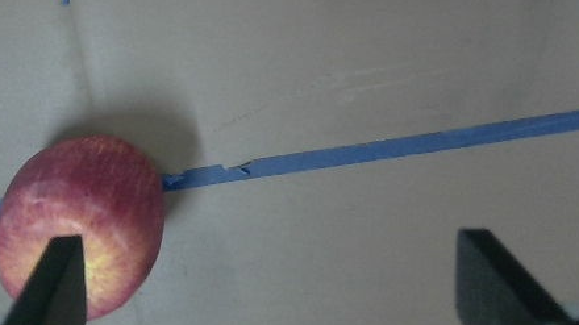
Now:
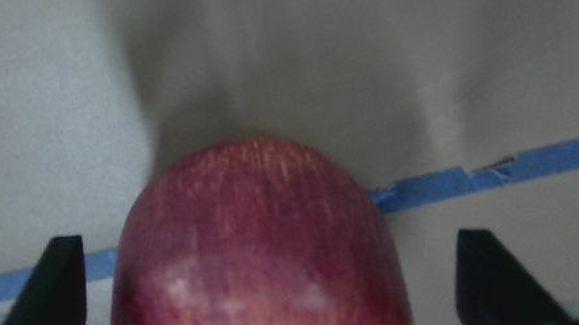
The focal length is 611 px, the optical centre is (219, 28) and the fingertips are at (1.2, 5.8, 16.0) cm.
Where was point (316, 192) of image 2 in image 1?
[111, 160]
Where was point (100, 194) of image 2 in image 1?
[14, 161]
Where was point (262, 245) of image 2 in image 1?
[69, 178]
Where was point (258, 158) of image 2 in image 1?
[90, 143]
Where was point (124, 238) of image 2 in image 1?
[13, 178]
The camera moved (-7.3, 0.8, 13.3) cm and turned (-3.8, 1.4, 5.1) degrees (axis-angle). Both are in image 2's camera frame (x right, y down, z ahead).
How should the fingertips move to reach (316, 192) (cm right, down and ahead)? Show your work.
Match in image 1: (111, 160)
Lens distortion: small
Without the rotation = (111, 160) rotated by (3.8, -1.4, -5.1) degrees = (107, 128)
Shift in x = 107 − 316 = -209 px
Pixels from centre = 107 − 219 = -112 px
Depth = (focal length × move right − pixels from centre × move ahead) / shift = (611 × (-7.3) − (-112) × 13.3) / (-209) = (-4460.3 − (-1489.6)) / (-209) = -2970.7 / (-209) = 14.2 cm
Right of the camera = (x − centre x) × depth / focal length = (316 − 219) × 14.2 / 611 = 2.3 cm
Down from the camera = (y − centre y) × depth / focal length = (192 − 28) × 14.2 / 611 = 3.8 cm
From the fingertips = (right, down, depth) − fingertips = (2.3, 3.8, 14.2) − (1.2, 5.8, 16.0) = (1.1, -2.0, -1.8) cm
Between the fingers? no
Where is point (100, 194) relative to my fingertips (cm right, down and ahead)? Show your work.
Match in image 1: (14, 161)
Lens distortion: small
Without the rotation = (14, 161) rotated by (3.8, -1.4, -5.1) degrees = (11, 138)
Shift in x = 11 − 100 = -89 px
Pixels from centre = 11 − 219 = -208 px
Depth = (focal length × move right − pixels from centre × move ahead) / shift = (611 × (-7.3) − (-208) × 13.3) / (-89) = (-4460.3 − (-2766.4)) / (-89) = -1693.9 / (-89) = 19.0 cm
Right of the camera = (x − centre x) × depth / focal length = (100 − 219) × 19.0 / 611 = -3.7 cm
Down from the camera = (y − centre y) × depth / focal length = (194 − 28) × 19.0 / 611 = 5.2 cm
From the fingertips = (right, down, depth) − fingertips = (-3.7, 5.2, 19.0) − (1.2, 5.8, 16.0) = (-4.9, -0.6, 3.0) cm
Between the fingers? no
